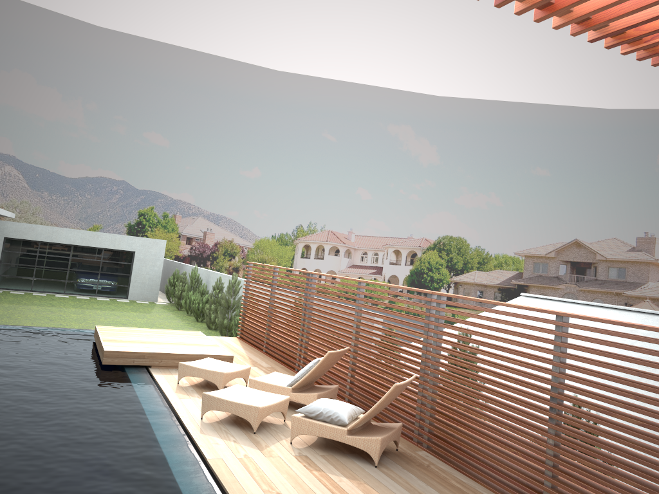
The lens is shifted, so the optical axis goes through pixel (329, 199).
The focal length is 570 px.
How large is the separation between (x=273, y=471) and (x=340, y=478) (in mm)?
606

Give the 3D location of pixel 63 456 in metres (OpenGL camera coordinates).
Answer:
(-2.32, -2.24, -4.95)

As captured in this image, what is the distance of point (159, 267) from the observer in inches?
1008

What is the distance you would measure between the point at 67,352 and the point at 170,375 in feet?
6.94

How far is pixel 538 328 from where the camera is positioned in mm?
5076

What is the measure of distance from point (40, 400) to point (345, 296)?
416 centimetres

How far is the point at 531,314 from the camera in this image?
601 inches

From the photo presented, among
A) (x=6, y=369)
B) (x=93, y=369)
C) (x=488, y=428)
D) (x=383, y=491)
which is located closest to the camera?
(x=383, y=491)

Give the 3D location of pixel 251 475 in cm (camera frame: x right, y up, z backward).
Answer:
(-68, -243, -500)

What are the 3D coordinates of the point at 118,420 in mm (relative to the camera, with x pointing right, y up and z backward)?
(-2271, -2376, -6110)

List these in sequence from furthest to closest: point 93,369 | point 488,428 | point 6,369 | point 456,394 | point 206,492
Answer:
point 93,369
point 6,369
point 456,394
point 488,428
point 206,492

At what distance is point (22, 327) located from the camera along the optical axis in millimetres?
11041

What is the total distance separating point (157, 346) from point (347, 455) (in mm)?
4658

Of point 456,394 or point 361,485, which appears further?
point 456,394

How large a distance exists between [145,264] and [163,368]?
17406 mm

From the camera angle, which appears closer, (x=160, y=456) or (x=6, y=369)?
(x=160, y=456)

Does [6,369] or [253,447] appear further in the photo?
[6,369]

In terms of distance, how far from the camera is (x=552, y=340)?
4.97 metres

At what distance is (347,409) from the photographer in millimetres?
6042

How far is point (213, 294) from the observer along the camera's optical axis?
18463mm

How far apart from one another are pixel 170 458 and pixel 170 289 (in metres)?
20.1

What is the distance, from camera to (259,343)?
466 inches

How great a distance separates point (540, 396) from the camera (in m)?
5.07
